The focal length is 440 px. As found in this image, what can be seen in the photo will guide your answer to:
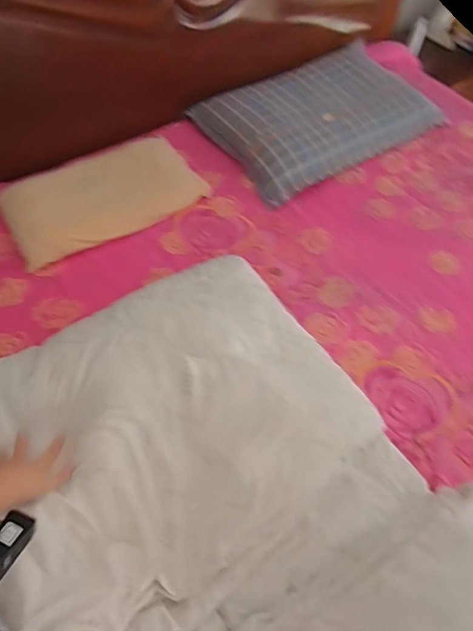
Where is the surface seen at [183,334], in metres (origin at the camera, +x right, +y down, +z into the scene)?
(-0.091, 0.033, 0.754)

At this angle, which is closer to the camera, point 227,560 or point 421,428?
point 227,560

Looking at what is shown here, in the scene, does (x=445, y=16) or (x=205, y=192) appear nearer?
(x=205, y=192)

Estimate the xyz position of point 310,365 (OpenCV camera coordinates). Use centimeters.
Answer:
(12.9, 8.7, 76.0)

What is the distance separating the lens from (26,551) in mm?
528

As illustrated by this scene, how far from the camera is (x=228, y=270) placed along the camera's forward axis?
888 mm

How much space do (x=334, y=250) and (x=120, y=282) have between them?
0.521 m

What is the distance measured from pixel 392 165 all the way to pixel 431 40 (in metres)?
0.985

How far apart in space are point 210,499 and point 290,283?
544 mm

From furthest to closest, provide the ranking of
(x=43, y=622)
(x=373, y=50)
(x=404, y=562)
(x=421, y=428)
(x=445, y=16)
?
(x=445, y=16) > (x=373, y=50) > (x=421, y=428) > (x=404, y=562) > (x=43, y=622)

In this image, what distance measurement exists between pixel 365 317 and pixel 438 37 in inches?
61.56

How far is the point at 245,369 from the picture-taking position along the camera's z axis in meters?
0.734

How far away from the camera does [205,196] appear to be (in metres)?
1.161

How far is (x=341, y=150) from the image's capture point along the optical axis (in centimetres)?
123.1

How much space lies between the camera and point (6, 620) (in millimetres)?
482

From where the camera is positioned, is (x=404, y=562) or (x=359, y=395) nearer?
(x=404, y=562)

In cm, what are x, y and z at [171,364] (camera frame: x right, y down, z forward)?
(-10.7, 8.1, 72.5)

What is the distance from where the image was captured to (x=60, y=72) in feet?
3.688

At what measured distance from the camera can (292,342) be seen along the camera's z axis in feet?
2.590

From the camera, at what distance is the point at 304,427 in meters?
0.679

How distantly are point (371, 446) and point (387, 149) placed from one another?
958mm

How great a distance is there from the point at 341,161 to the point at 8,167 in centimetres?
93.3

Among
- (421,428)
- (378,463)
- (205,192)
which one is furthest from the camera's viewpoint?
(205,192)
